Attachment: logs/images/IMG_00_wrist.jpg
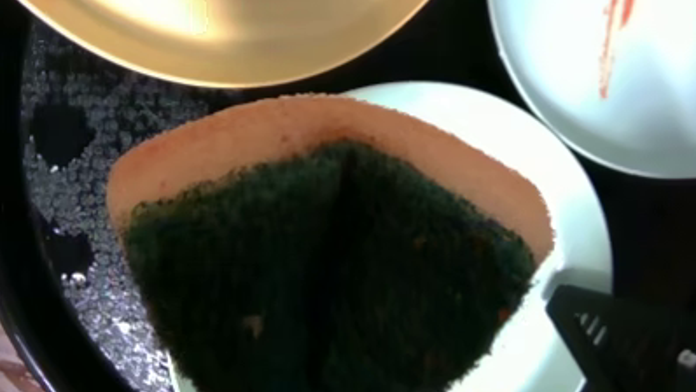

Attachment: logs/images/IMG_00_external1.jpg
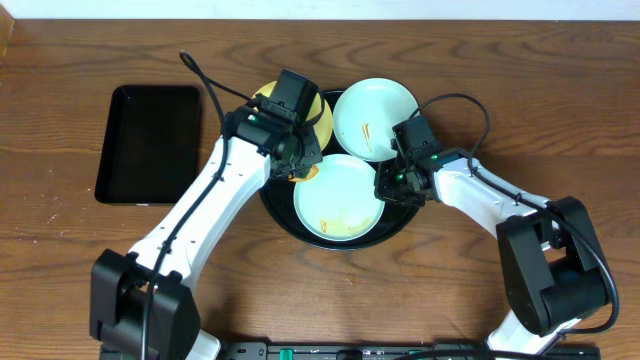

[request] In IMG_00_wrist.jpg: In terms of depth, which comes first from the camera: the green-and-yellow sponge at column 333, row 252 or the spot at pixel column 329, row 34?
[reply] the green-and-yellow sponge at column 333, row 252
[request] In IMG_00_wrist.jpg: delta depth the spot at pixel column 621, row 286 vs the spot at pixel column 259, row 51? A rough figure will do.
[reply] around 85 mm
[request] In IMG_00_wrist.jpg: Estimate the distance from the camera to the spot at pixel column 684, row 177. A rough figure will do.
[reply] around 255 mm
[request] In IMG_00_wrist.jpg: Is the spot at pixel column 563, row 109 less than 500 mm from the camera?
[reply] yes
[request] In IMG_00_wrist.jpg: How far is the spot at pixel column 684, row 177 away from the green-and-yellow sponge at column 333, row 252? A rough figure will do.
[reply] around 236 mm
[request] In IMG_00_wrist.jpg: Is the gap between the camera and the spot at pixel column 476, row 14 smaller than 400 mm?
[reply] yes
